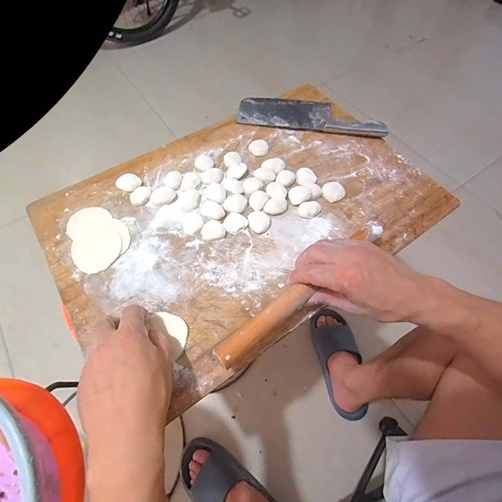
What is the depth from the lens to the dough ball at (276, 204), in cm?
43.2
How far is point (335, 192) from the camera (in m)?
0.451
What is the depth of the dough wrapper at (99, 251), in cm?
39.6
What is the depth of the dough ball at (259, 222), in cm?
41.6
